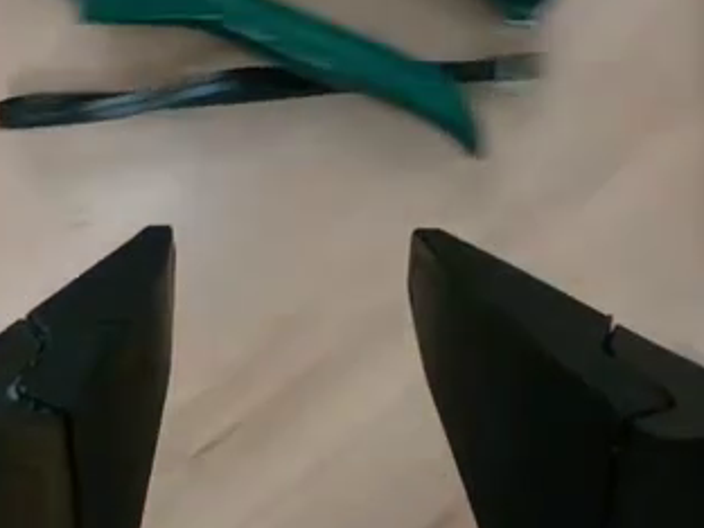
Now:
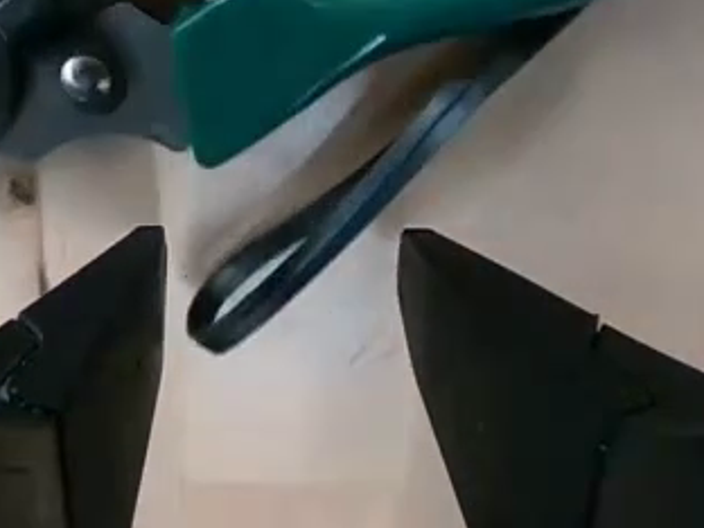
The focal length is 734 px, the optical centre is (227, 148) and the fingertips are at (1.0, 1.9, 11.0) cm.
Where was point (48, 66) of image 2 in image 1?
out of view
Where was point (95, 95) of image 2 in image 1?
out of view
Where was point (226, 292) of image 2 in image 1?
[35, 108]
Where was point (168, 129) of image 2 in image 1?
out of view
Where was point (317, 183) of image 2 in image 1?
[124, 80]
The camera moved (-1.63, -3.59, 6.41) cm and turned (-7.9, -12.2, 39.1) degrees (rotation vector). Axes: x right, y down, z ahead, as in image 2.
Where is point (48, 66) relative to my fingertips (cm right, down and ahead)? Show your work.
Match in image 1: out of view, so can't triangulate
Estimated depth: about 9.0 cm
Right of the camera = (x - centre x) * depth / focal length = (48 - 227) * 9.0 / 734 = -2.2 cm
Down from the camera = (y - centre y) * depth / focal length = (66 - 148) * 9.0 / 734 = -1.0 cm
Offset = (right, down, depth) - fingertips = (-2.2, -1.0, 9.0) - (1.0, 1.9, 11.0) = (-3.2, -2.9, -2.0) cm
If I closed now, would that point be between the fingertips? no
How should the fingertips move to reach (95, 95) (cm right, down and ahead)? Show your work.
Match in image 1: out of view, so can't triangulate
Estimated depth: about 9.1 cm
Right of the camera = (x - centre x) * depth / focal length = (95 - 227) * 9.1 / 734 = -1.6 cm
Down from the camera = (y - centre y) * depth / focal length = (95 - 148) * 9.1 / 734 = -0.7 cm
Offset = (right, down, depth) - fingertips = (-1.6, -0.7, 9.1) - (1.0, 1.9, 11.0) = (-2.6, -2.6, -1.9) cm
If I closed now, would that point be between the fingertips? no
